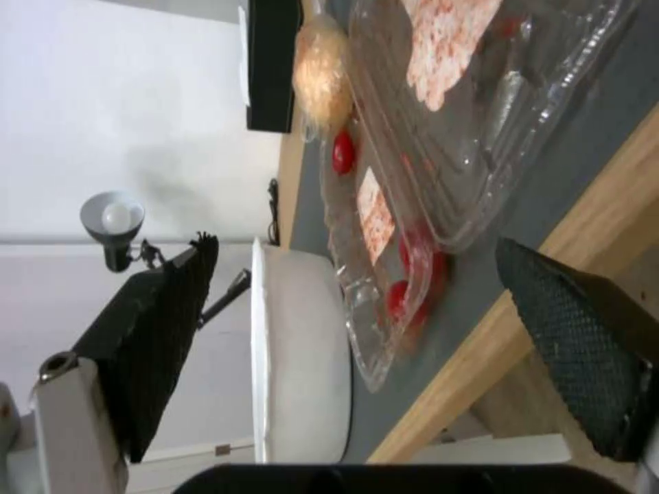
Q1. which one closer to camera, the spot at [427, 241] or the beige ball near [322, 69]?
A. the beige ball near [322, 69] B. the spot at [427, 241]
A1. B.

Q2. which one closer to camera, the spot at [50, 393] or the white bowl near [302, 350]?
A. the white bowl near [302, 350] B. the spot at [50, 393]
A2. B.

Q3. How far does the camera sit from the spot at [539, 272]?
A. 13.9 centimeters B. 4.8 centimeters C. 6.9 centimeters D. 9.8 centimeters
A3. D.

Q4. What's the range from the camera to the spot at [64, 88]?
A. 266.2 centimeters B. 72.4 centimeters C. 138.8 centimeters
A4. B.

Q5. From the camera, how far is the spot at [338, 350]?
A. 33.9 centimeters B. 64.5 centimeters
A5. A.

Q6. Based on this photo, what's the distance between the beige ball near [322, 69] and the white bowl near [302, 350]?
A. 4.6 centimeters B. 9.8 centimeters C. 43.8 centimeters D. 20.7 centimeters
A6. D.

